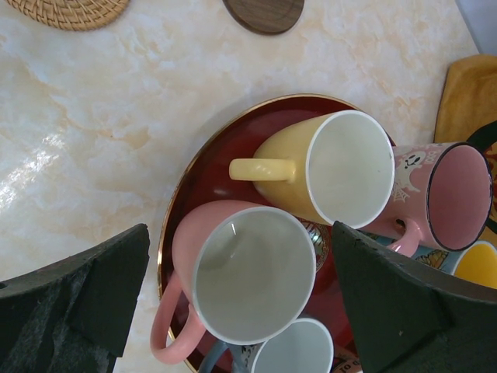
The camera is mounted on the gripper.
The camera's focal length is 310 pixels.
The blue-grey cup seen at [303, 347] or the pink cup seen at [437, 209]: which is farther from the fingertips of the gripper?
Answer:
pink cup
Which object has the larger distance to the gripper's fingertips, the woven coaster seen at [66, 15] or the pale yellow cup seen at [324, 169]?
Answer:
woven coaster
